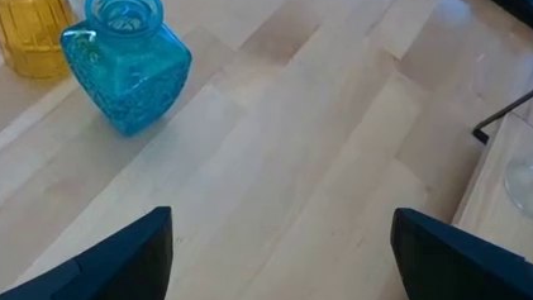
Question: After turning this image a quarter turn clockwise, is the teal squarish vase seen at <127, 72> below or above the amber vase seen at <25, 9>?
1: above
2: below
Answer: 2

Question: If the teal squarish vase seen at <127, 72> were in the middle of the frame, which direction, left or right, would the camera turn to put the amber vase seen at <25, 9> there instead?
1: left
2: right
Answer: 1

